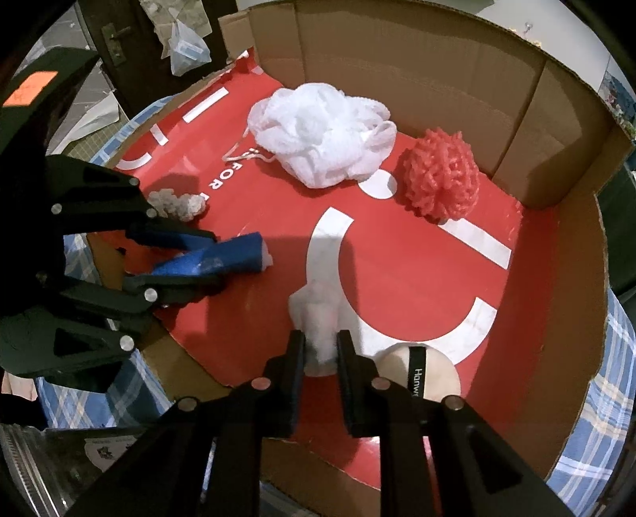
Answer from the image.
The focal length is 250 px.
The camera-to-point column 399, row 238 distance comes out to 15.9 cm.
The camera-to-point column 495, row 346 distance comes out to 12.2 cm.
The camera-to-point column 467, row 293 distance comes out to 14.0 cm.
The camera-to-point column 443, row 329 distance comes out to 13.3 cm.
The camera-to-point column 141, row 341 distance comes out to 10.6 cm.
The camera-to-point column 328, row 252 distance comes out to 15.6 cm.
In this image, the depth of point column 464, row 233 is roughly 15.7 cm.
